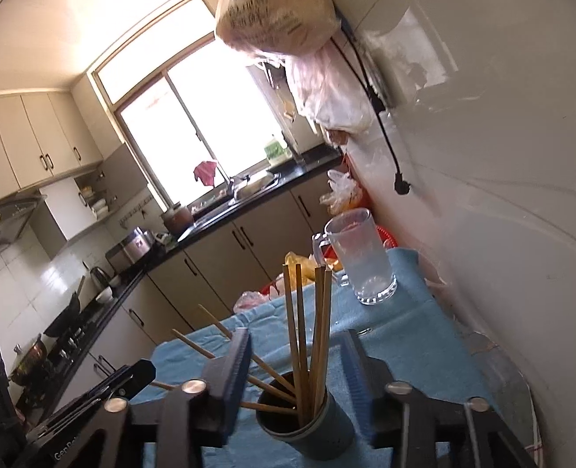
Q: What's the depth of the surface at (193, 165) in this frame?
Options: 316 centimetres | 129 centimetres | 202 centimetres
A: 202 centimetres
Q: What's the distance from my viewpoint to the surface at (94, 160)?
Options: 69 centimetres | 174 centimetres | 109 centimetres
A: 174 centimetres
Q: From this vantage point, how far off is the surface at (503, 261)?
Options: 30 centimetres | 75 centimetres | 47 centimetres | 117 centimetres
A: 30 centimetres
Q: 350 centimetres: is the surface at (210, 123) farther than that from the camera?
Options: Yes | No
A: No
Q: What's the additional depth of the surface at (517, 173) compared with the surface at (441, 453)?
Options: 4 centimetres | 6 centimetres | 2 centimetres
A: 4 centimetres
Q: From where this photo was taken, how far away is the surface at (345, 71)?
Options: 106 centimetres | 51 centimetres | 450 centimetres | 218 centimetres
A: 51 centimetres
